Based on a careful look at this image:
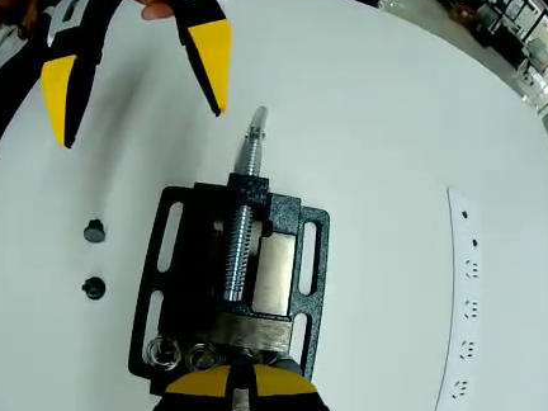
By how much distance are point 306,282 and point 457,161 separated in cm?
25.6

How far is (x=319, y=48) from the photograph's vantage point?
1.047 ft

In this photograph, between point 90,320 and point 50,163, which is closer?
point 90,320

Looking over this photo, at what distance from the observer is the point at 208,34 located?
10.8 cm

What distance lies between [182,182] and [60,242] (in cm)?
12.7

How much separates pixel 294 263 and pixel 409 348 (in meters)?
0.136

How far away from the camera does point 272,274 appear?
0.568 feet

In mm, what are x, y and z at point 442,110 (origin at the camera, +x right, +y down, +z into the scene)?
(246, -143, 317)

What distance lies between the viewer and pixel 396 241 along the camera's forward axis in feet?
0.739

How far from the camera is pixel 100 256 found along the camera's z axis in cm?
18.3

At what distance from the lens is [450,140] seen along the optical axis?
29.5 cm

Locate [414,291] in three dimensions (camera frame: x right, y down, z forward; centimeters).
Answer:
(12.9, 7.2, 21.0)

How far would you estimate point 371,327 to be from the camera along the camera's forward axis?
19.3 cm

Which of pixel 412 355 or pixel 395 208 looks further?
pixel 395 208

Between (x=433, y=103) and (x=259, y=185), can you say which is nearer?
(x=259, y=185)

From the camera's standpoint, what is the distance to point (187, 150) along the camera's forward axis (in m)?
0.230

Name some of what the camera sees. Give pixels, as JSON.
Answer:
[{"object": "glass vials", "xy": [164, 348]}]

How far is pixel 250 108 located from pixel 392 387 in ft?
0.960
